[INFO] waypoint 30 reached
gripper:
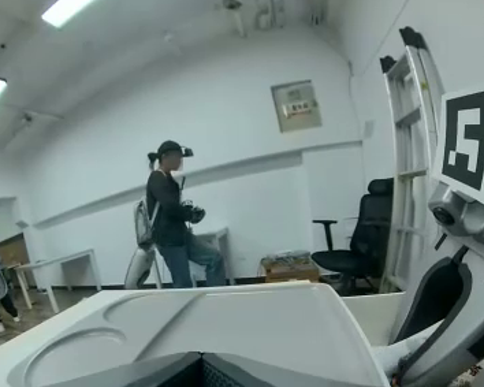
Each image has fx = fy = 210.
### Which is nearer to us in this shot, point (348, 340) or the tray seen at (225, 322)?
Point (348, 340)

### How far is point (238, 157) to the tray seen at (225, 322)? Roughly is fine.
2.3 m

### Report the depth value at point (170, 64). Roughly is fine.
2.5 m

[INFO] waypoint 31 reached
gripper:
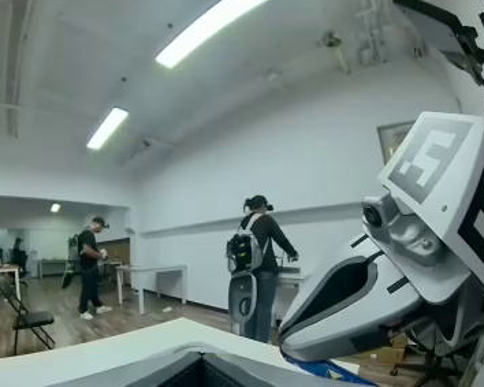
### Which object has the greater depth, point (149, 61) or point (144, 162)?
Point (144, 162)

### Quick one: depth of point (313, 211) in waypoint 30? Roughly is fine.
2.3 m

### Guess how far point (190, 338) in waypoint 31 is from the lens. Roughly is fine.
0.5 m

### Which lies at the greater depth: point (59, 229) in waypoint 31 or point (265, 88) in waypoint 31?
Point (59, 229) in waypoint 31

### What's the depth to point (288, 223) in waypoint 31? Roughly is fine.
2.6 m

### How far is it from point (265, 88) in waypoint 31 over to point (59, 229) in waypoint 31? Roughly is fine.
5.8 m

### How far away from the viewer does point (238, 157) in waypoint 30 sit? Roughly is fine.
2.4 m

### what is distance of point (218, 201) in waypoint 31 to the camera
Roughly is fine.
3.1 m

